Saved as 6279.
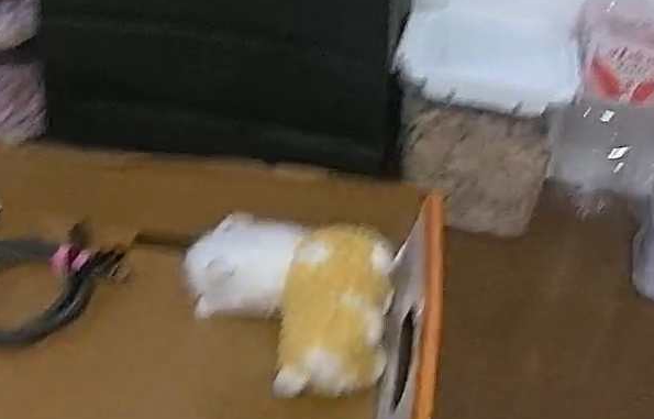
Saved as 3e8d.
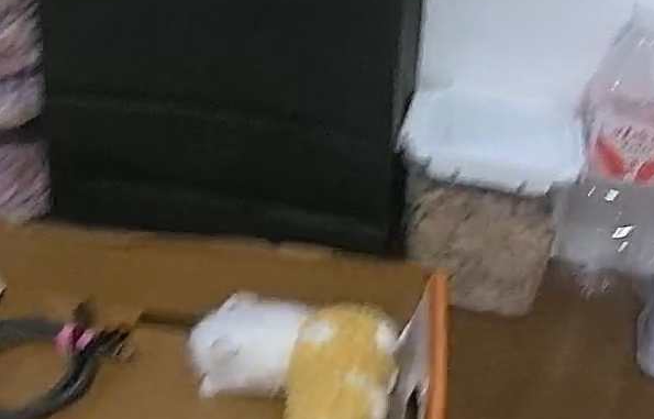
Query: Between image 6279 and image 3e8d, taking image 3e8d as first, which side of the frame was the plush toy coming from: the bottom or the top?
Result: the bottom
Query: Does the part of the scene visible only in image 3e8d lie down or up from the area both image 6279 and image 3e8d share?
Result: up
